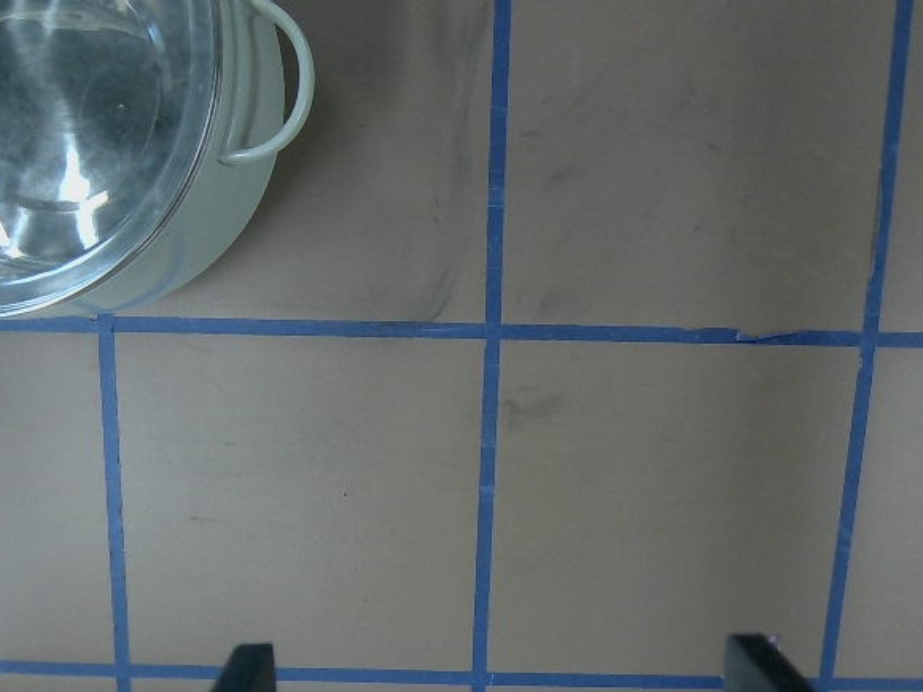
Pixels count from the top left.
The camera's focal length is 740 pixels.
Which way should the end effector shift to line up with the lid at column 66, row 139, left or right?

The lid at column 66, row 139? left.

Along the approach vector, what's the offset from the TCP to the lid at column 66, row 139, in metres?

Estimated 0.24 m.

